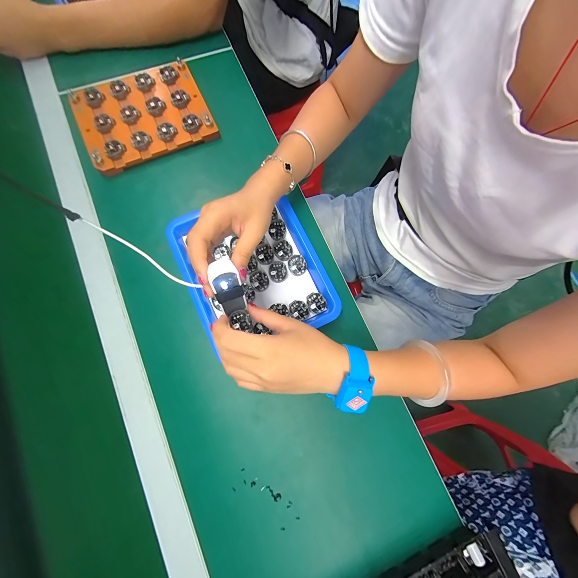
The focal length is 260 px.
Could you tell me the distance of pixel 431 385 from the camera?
26.1cm

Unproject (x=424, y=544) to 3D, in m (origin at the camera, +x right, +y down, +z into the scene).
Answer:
(0.162, 0.306, 0.305)

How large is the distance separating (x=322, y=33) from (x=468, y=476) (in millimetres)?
1021

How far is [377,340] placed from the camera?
43.1 centimetres

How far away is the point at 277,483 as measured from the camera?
1.029ft

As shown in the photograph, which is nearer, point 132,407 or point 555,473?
point 132,407

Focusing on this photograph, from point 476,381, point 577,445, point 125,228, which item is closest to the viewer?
point 476,381

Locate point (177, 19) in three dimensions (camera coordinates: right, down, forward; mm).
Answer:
(-181, -436, 417)

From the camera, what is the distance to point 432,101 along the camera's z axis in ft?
0.751

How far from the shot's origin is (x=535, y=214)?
193 millimetres

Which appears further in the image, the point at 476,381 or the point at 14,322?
the point at 14,322

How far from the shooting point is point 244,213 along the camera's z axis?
25.4cm

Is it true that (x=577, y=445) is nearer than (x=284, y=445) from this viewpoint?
No

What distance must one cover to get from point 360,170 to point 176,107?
1053 millimetres

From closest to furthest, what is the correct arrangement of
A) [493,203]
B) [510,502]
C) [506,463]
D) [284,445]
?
[493,203] < [284,445] < [510,502] < [506,463]

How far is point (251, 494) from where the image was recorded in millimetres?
305

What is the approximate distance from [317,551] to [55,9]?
80.2 cm

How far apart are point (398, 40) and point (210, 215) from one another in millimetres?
240

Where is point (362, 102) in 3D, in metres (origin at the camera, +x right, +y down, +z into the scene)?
(0.094, -0.238, 0.330)

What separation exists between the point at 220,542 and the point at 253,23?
90.0cm

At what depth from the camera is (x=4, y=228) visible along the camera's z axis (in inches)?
37.25

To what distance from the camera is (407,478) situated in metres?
0.336

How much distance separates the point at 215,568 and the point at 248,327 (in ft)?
0.905
